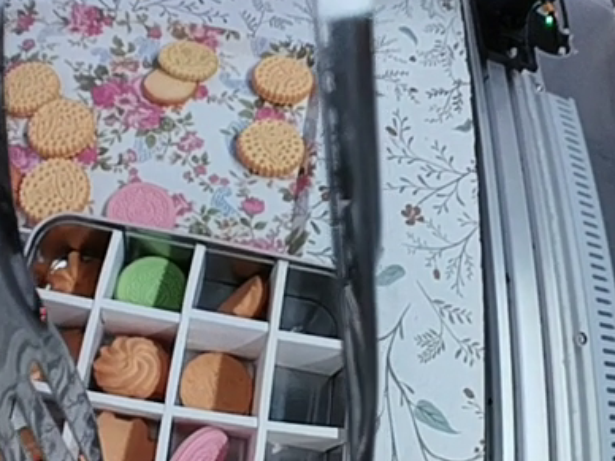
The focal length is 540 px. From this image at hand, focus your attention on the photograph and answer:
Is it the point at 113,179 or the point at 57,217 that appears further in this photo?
the point at 113,179

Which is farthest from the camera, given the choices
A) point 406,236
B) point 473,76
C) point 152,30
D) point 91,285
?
point 473,76

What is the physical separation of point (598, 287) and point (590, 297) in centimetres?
1.5

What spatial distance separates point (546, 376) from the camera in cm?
35.2

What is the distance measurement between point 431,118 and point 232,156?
0.18 metres

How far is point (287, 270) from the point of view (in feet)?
0.98

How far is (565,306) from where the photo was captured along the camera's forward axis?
38.6cm

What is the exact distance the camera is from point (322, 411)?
302 millimetres

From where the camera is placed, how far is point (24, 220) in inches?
12.40

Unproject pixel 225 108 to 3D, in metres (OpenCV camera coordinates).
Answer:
(-0.062, -0.091, 0.396)

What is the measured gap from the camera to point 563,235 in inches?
16.62

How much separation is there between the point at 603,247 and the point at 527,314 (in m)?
0.12

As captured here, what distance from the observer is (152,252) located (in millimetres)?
299

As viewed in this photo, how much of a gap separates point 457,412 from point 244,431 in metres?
0.15

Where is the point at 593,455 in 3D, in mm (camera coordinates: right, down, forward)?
(205, 161, 328)

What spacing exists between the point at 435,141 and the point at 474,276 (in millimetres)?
124

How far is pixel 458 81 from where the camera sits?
1.604 ft

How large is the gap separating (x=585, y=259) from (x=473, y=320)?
0.455 ft

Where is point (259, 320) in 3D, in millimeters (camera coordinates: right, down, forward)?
(-26, 48, 288)

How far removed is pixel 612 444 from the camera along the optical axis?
0.34m

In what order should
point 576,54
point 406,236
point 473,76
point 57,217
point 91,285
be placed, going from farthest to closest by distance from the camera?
point 576,54
point 473,76
point 406,236
point 91,285
point 57,217

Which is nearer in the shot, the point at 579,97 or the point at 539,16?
the point at 579,97

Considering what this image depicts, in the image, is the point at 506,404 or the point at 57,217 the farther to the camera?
the point at 506,404
